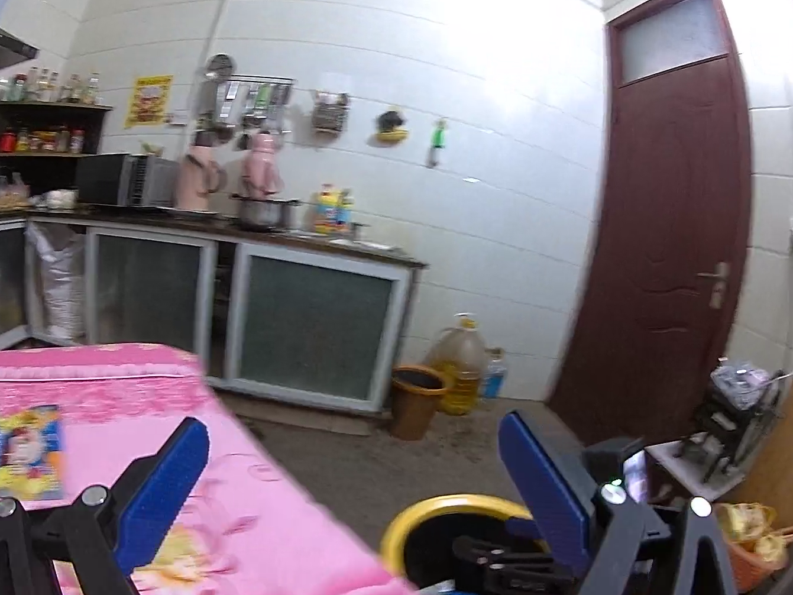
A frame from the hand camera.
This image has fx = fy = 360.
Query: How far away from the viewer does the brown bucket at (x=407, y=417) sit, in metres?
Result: It's about 1.468m away.
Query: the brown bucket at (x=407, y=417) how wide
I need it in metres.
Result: Around 0.195m, I'd say.
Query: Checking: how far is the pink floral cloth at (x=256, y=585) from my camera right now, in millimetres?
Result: The depth is 253mm.
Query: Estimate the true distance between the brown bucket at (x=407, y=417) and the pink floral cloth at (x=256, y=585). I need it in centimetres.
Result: 126.6cm
